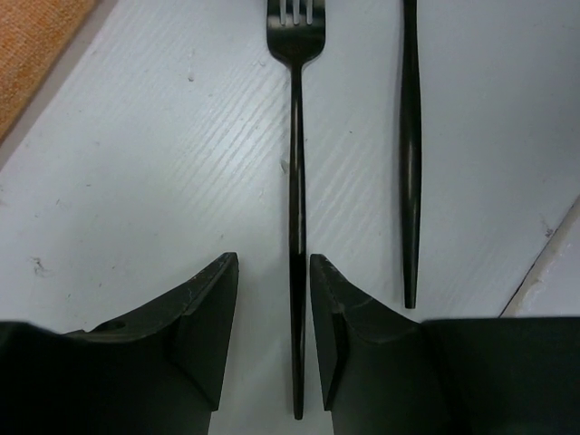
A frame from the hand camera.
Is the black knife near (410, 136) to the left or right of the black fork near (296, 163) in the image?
right
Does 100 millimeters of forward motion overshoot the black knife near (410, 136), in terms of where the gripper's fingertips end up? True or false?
true
